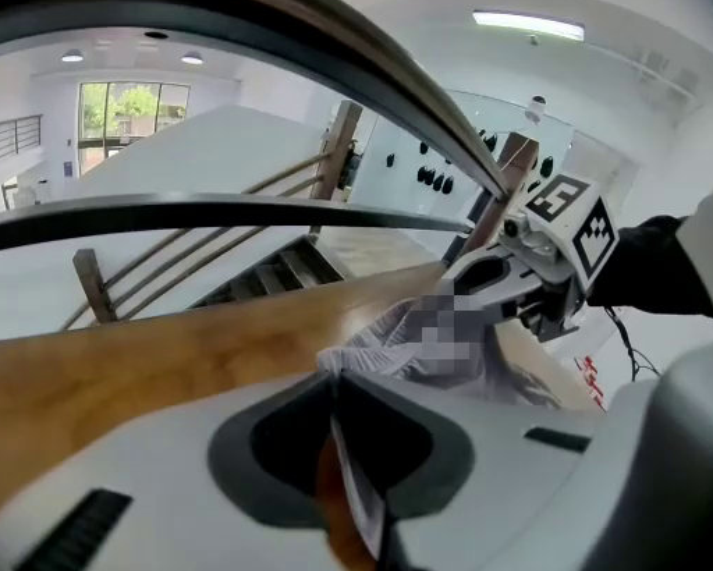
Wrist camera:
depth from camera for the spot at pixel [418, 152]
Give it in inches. 113.4 in.
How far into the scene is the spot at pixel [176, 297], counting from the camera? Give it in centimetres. 156.2 cm.
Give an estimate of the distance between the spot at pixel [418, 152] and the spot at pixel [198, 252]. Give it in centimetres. 326.8 cm.
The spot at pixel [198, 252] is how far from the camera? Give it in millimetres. 1468 mm.
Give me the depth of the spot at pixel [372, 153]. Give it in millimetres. 3333 mm.
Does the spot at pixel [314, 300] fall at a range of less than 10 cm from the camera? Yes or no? No.
